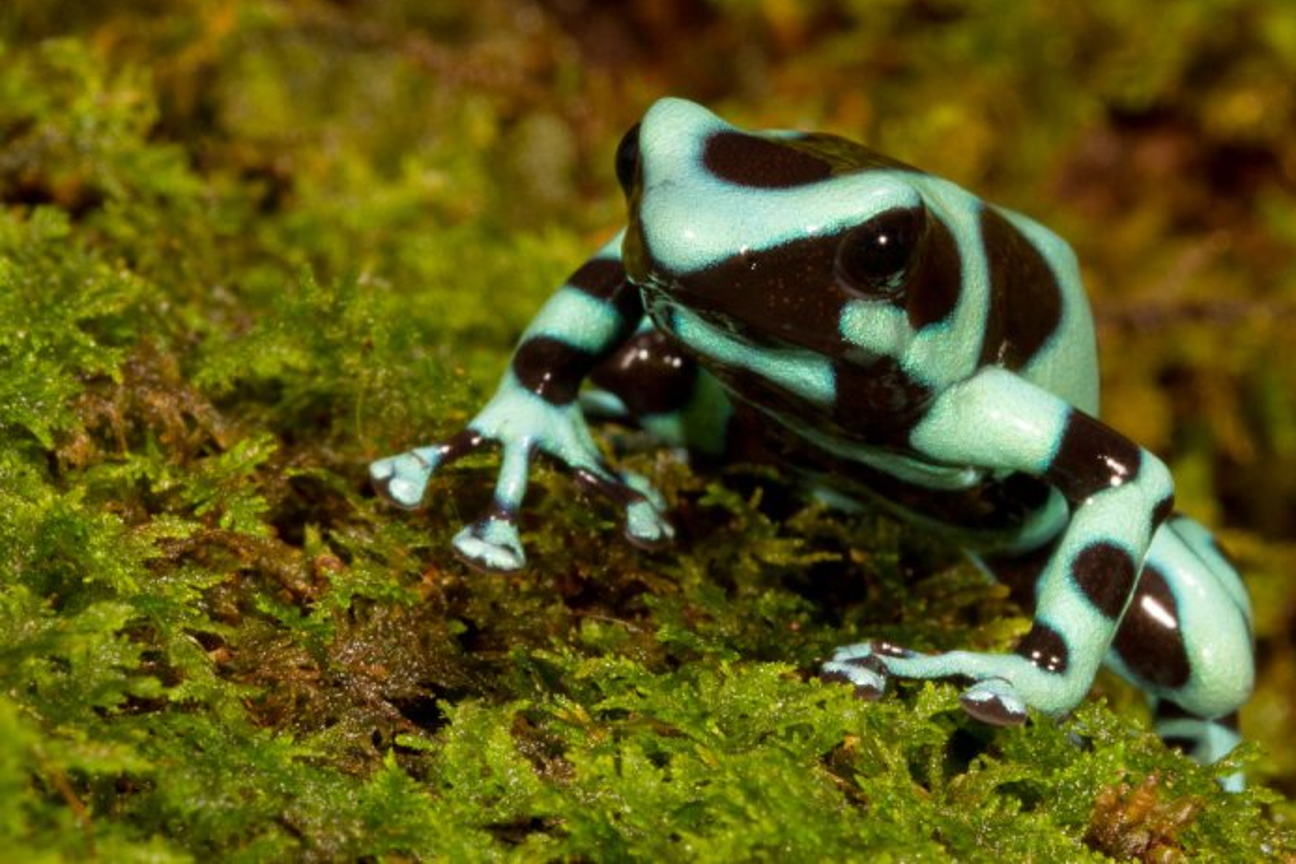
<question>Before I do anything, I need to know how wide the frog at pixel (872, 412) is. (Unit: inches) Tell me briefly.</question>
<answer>0.7 inches, roughly.</answer>
